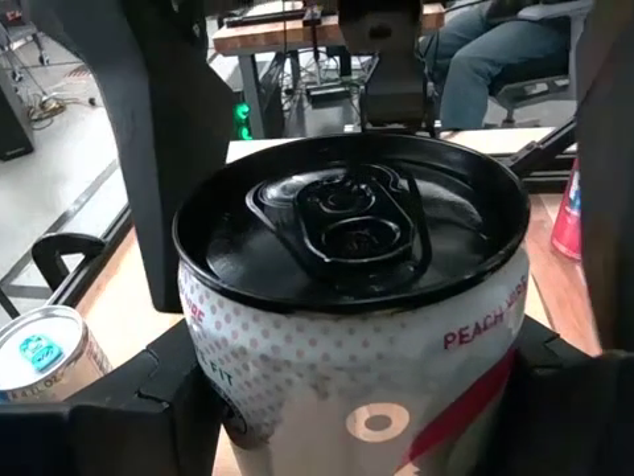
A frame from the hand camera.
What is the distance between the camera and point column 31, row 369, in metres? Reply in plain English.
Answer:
Approximately 0.19 m.
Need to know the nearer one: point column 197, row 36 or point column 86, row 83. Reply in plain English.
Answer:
Point column 197, row 36 is in front.
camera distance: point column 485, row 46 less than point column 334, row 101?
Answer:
yes
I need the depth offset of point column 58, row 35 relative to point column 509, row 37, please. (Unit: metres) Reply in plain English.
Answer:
Estimated -1.45 m.
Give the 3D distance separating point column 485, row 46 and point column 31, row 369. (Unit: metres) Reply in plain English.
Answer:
1.72 m
